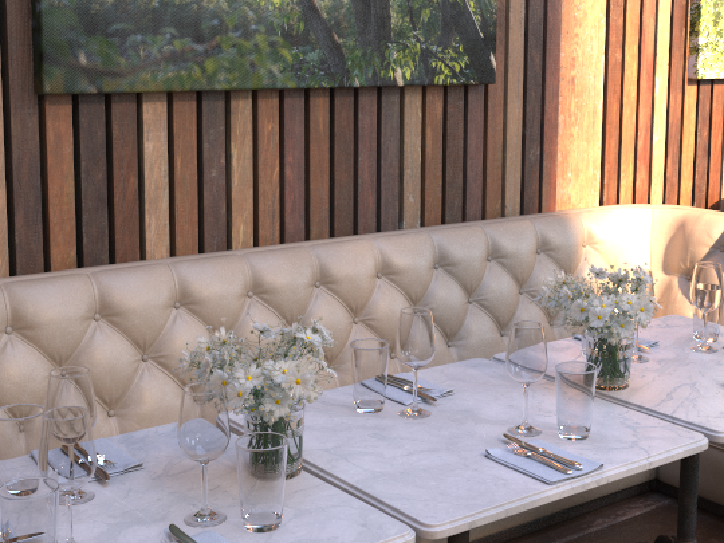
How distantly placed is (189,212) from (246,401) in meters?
1.59

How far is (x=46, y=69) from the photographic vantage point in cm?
330

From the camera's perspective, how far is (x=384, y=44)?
12.9 ft

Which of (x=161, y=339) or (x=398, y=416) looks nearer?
(x=398, y=416)

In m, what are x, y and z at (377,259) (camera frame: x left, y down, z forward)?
(-0.05, -0.04, 3.91)

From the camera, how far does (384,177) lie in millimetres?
4095

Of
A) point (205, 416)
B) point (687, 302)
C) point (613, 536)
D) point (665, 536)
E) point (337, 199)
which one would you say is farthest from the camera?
point (687, 302)

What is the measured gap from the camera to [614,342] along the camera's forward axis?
9.36ft

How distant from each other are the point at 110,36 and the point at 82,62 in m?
0.11

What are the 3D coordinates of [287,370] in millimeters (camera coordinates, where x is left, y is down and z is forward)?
(137, 184, 2258)

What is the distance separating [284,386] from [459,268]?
1906 mm

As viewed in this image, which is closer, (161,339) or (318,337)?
(318,337)

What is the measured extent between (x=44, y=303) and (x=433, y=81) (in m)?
1.54

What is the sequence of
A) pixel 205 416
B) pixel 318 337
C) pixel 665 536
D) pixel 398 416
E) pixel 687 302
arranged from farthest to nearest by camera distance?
pixel 687 302 > pixel 665 536 > pixel 398 416 > pixel 318 337 > pixel 205 416

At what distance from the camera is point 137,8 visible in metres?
3.41

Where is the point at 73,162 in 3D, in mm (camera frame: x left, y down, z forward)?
(817, -312, 3457)

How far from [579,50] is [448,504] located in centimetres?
274

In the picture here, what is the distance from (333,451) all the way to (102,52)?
4.82ft

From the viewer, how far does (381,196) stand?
410 cm

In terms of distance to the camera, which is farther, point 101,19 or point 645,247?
point 645,247

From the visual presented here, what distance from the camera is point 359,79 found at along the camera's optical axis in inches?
153

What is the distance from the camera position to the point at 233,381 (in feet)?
7.33

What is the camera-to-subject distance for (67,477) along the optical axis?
2000mm
